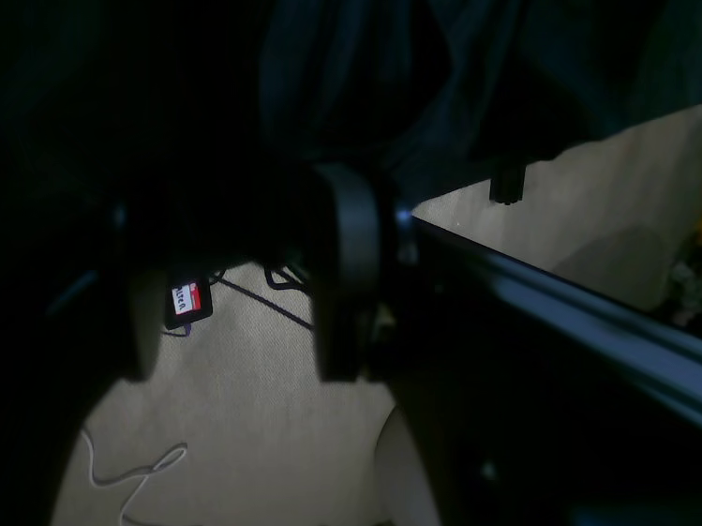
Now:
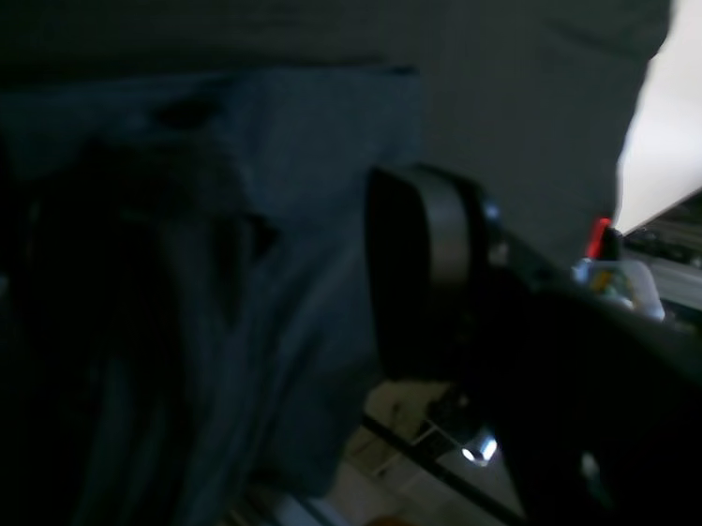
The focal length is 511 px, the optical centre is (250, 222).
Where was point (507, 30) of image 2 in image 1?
out of view
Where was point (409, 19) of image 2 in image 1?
out of view
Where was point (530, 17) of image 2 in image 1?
out of view
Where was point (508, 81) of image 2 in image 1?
out of view
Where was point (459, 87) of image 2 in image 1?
out of view
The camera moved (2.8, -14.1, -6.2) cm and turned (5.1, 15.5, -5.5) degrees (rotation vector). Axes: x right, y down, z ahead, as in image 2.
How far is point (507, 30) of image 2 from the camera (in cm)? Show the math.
In image 1: out of view, so can't triangulate
Estimated depth ~ 34.5 cm
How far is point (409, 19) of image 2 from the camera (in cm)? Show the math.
In image 1: out of view, so can't triangulate
Estimated depth ~ 26.7 cm
